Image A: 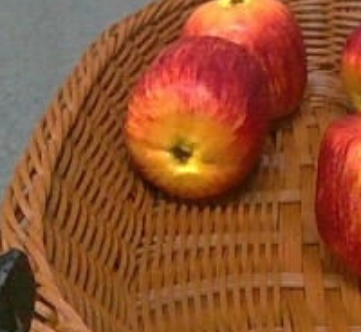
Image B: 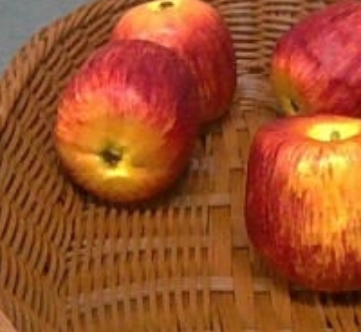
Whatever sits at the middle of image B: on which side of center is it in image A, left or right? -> Right
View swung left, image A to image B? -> No
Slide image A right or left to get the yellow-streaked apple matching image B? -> Left
